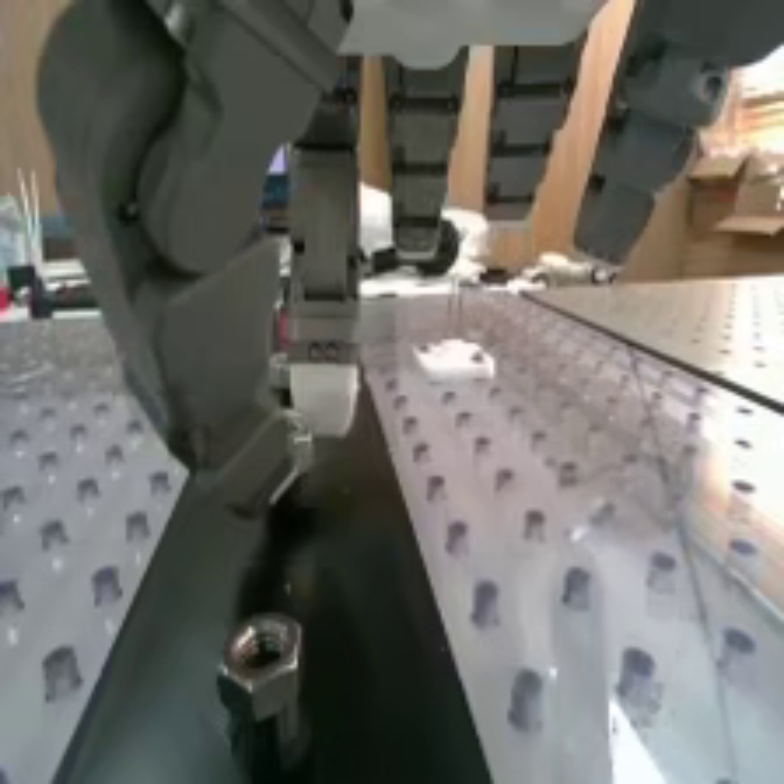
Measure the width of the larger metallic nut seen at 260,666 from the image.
0.012 meters
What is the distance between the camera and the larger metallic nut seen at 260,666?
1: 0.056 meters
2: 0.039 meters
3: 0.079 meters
3
